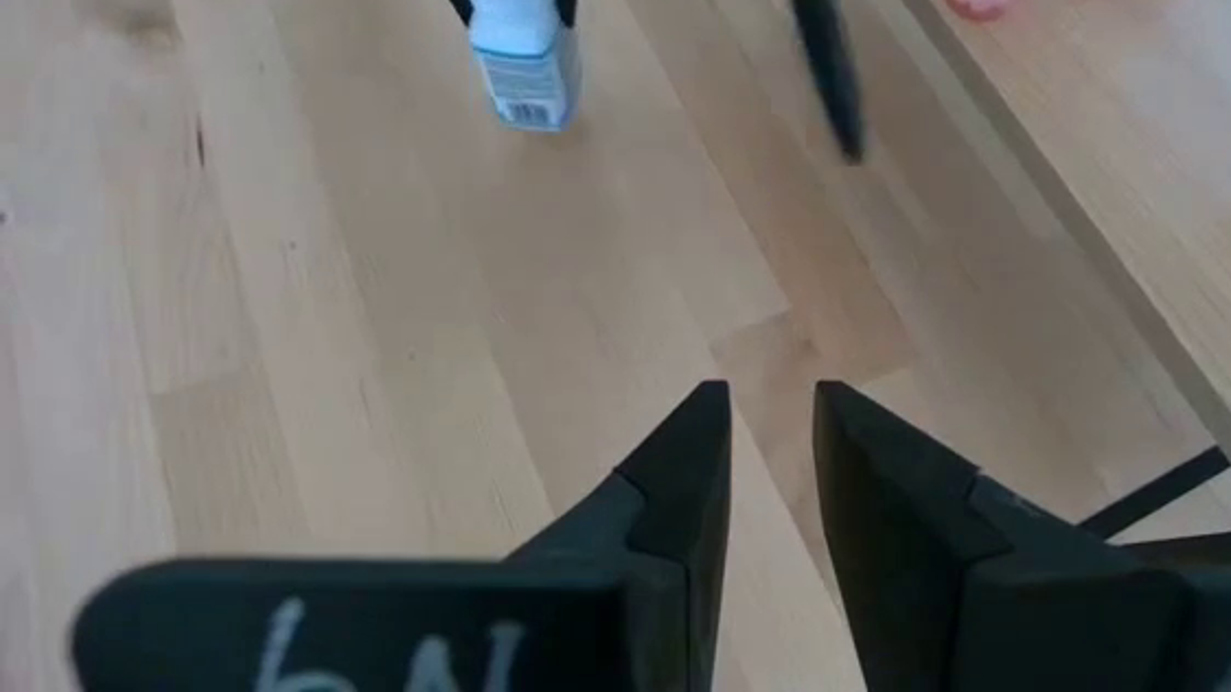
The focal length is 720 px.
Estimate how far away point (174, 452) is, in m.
0.301
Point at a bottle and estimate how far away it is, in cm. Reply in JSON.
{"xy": [518, 33], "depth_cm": 30.6}
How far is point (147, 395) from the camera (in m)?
0.309
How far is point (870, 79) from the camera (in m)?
0.417
